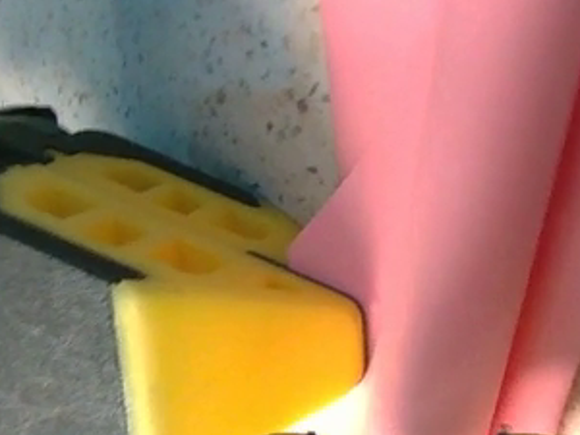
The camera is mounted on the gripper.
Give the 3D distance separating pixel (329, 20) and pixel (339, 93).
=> 1.2 centimeters
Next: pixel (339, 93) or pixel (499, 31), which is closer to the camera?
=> pixel (499, 31)
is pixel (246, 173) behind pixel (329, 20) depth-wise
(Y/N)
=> Y
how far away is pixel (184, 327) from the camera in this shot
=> 10.8 centimeters
